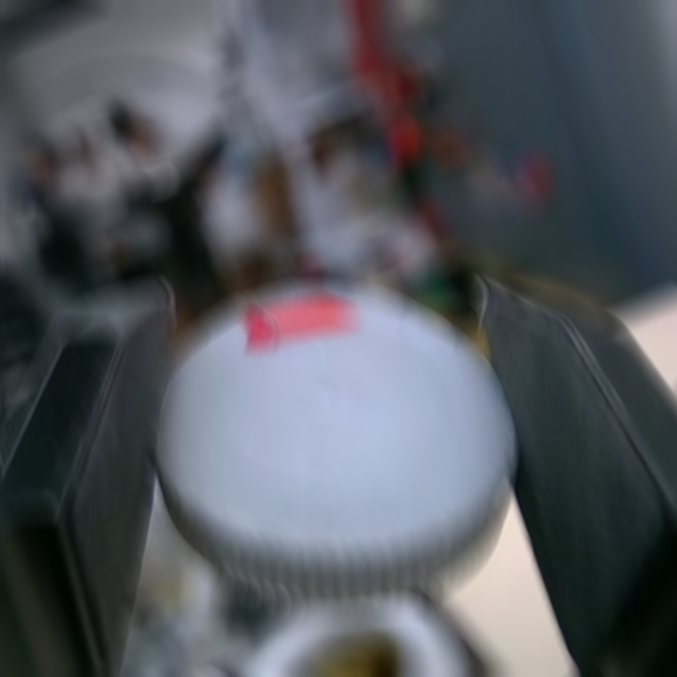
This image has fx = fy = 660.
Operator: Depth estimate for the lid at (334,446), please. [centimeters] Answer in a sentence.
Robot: It's 8.0 cm away.
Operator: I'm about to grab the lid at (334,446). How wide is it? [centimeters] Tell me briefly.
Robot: 4.4 cm wide.
